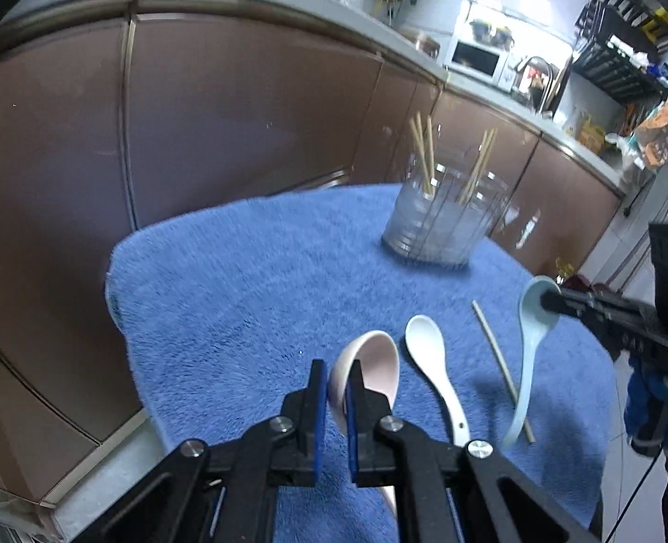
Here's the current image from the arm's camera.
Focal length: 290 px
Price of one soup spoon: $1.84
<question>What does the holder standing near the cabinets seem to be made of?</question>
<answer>It seems to be made of clear plastic or glass with metal wire around it.</answer>
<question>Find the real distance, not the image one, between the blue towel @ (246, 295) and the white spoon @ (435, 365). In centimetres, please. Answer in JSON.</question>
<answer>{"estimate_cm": 19.0}</answer>
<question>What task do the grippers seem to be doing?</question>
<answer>Picking up spoons</answer>
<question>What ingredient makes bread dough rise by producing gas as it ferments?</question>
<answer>Yeast</answer>
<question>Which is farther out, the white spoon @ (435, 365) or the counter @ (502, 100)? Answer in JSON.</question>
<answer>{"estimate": "counter"}</answer>
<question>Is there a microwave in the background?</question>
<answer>Yes, what looks like a microwave sits on the counter in the background.</answer>
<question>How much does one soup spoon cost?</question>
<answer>$1.84</answer>
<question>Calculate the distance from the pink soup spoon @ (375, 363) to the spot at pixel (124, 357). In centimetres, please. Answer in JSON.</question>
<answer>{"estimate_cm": 44.8}</answer>
